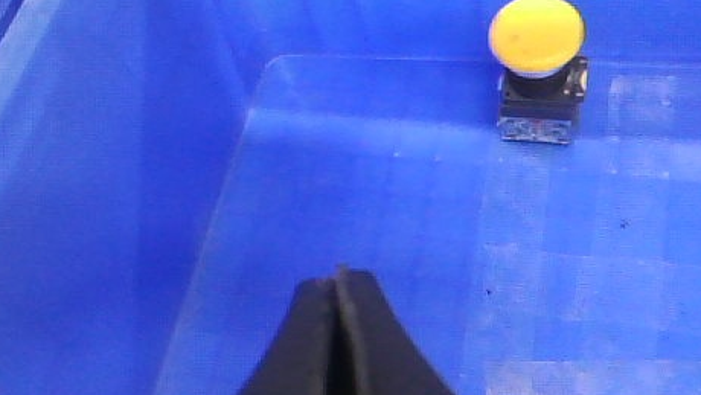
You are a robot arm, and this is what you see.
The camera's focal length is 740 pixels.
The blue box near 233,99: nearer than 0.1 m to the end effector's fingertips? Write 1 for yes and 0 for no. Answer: 0
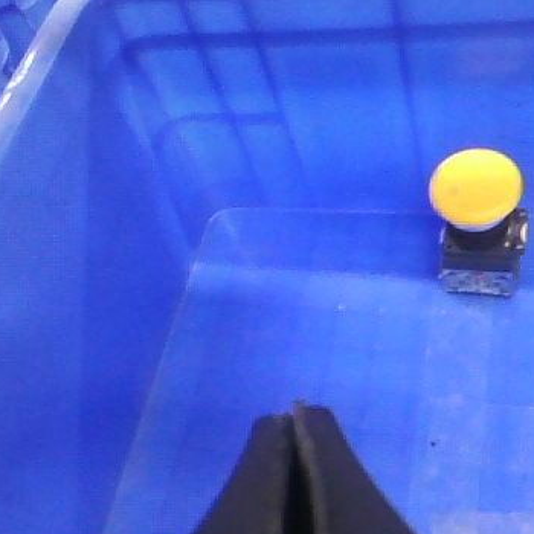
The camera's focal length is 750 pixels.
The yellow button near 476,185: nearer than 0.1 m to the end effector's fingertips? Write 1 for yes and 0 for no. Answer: 0
